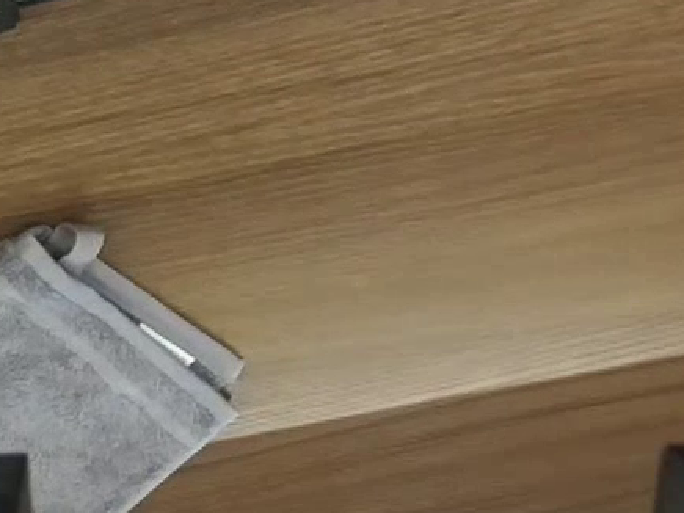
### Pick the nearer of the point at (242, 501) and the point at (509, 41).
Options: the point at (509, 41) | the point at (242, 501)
the point at (509, 41)

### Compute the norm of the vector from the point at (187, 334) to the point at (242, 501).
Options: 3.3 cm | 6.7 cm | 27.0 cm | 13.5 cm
13.5 cm

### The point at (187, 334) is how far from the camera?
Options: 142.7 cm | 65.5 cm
65.5 cm

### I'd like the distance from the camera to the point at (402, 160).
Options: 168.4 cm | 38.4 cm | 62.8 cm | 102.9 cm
62.8 cm

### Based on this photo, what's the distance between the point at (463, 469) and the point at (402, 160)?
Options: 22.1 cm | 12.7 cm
22.1 cm

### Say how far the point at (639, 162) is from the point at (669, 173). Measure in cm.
1.9 cm

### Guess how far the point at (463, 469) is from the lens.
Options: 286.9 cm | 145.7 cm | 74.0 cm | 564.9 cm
74.0 cm

